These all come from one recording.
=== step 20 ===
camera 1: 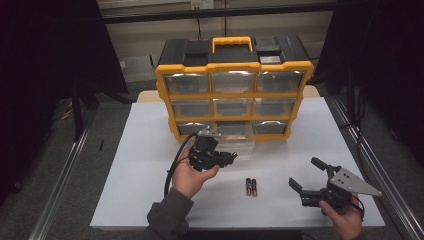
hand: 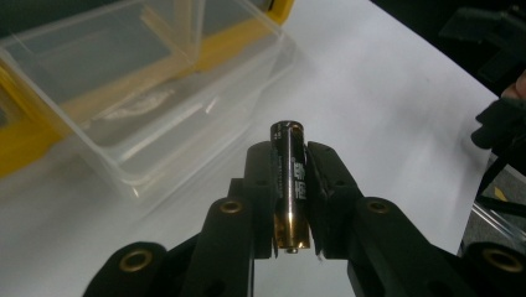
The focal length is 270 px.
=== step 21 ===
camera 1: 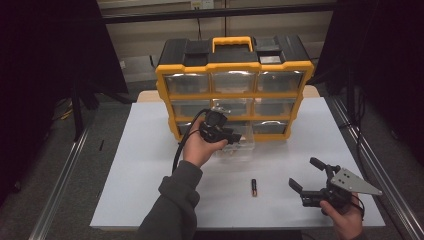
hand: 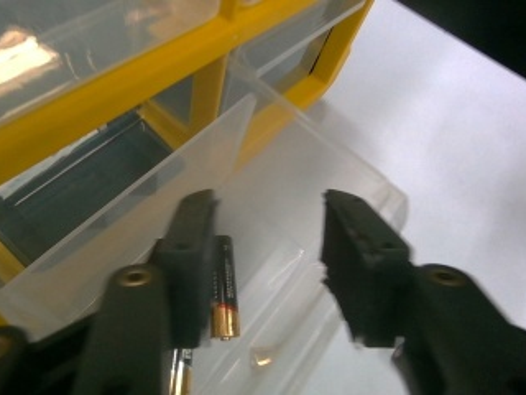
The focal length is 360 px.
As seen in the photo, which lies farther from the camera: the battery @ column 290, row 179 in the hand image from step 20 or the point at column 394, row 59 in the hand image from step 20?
The point at column 394, row 59 in the hand image from step 20
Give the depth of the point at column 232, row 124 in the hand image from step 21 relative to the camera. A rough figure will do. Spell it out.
Fifteen centimetres
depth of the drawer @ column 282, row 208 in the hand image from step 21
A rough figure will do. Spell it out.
Twenty-four centimetres
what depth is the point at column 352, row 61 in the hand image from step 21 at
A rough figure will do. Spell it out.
Thirty-three centimetres
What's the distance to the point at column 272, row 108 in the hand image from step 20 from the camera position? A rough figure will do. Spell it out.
Twenty-six centimetres
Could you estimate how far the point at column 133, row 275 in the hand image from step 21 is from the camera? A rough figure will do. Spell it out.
Seven centimetres
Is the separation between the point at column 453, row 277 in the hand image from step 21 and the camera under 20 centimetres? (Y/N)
Y
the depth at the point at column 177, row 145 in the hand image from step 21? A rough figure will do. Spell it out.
Twenty-one centimetres
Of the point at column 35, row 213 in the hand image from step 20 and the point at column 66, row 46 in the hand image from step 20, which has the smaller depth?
The point at column 66, row 46 in the hand image from step 20
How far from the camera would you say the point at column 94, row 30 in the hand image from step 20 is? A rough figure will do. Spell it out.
Thirteen centimetres
